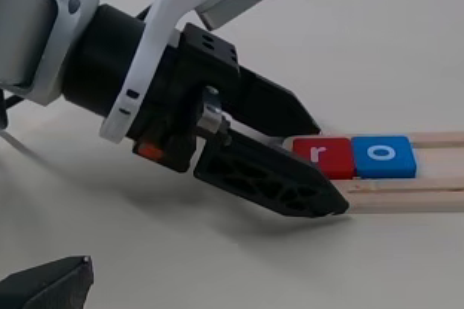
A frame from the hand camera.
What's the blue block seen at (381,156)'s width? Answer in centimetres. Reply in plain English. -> The real width of the blue block seen at (381,156) is roughly 3 cm.
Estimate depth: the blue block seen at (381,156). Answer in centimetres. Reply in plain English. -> Measured from the camera, the blue block seen at (381,156) is 30 cm away.
